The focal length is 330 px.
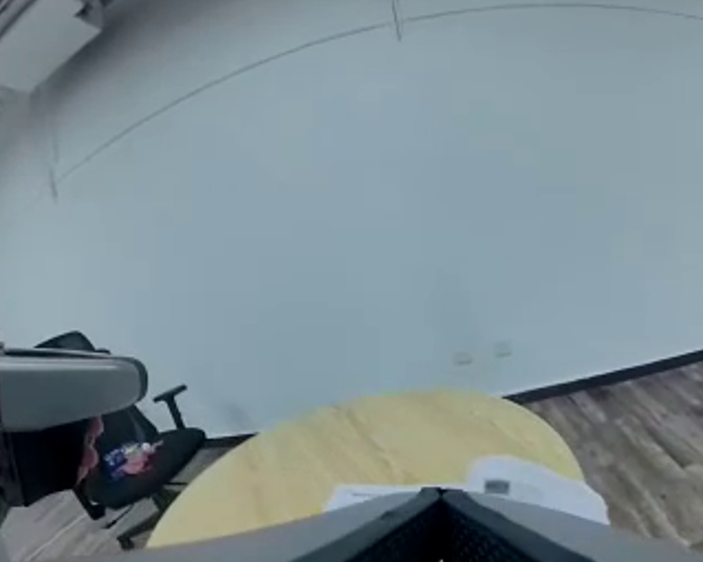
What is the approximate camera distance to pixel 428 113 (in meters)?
1.502

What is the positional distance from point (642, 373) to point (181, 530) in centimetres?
208.5

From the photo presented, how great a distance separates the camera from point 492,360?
1.574 m

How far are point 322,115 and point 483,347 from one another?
1.417 metres

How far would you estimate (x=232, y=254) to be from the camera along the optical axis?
6.077ft

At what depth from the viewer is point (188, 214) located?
1893 mm

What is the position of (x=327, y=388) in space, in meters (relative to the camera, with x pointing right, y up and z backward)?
(-0.150, -0.596, -1.827)

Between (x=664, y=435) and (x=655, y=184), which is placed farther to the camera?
(x=655, y=184)

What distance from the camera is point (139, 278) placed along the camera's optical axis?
205.1 centimetres

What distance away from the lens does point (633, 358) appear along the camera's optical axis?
4.460 ft

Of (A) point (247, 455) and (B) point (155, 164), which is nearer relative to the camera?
(A) point (247, 455)

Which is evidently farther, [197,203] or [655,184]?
[197,203]

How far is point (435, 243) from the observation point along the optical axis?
1574mm

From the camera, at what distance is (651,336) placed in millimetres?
1319

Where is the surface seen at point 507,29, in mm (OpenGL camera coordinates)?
(679, 1273, -1349)

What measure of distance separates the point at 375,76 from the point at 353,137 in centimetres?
32.4

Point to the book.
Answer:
(505,483)

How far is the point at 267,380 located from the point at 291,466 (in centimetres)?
151.3
